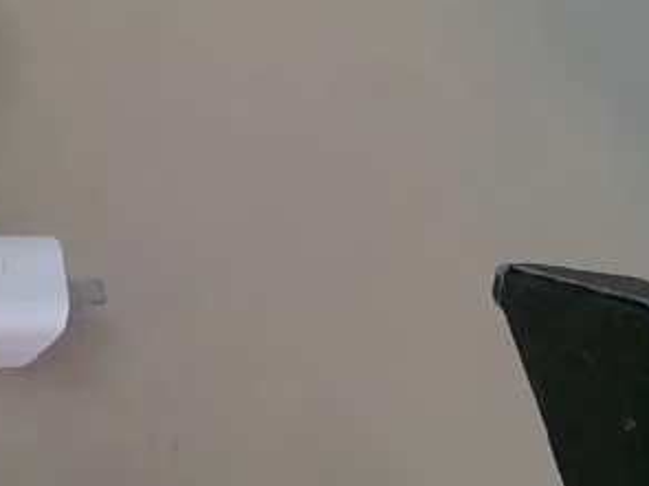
**From the camera's point of view, is the surface at [5, 27] or the white charger at [16, 302] farther away? Tell me briefly.**
It would be the surface at [5, 27].

**From the camera's point of view, is the surface at [526, 361] or the surface at [641, 308] farther away? Tell me briefly.**
It would be the surface at [526, 361].

**From the camera's point of view, is the surface at [559, 341] or the surface at [42, 275] farther away? Tell me briefly.**
It would be the surface at [42, 275].

**How far away does the surface at [579, 326] sit from the point where this was shot? I need it in inches. Tell me briefly.**
Its depth is about 3.6 in.

**Tell me the distance between the white charger at [16, 302] and the surface at [42, 275]. I need it in inches. Tell me briefly.**
~0.3 in

**what's the real distance the surface at [579, 326] to the surface at [559, 341]
I need it in inches. Tell me briefly.**
Straight line: 0.2 in.

